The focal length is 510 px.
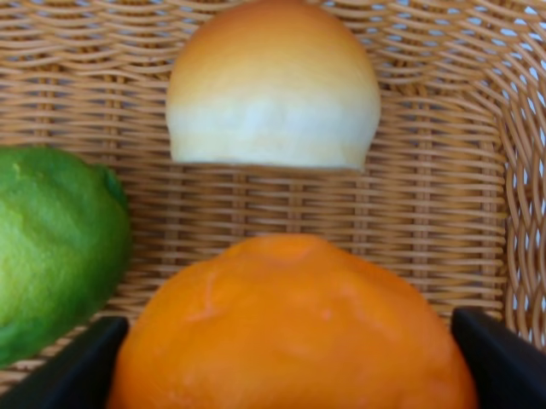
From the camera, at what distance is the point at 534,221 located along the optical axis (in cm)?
20.4

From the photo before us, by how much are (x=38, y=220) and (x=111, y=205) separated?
2.2cm

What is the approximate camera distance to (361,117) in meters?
0.156

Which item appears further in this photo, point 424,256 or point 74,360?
point 424,256

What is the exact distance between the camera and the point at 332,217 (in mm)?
212

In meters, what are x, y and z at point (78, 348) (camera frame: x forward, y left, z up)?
(0.099, 0.037, -0.027)

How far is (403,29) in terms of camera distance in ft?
0.639

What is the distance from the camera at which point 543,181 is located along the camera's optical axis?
7.89 inches

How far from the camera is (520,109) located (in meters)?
0.213

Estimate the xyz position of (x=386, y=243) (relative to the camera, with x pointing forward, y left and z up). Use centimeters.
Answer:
(21.3, -4.7, -1.5)

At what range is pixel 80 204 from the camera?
0.146 m

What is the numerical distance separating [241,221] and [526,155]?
11.8 centimetres

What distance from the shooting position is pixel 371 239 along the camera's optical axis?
21.3 cm

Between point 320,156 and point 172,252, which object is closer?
point 320,156

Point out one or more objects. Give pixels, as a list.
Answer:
- peach-like fruit (273,86)

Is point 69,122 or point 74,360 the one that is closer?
point 74,360

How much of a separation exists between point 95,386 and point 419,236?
5.99 inches

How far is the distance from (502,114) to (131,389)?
0.635 ft
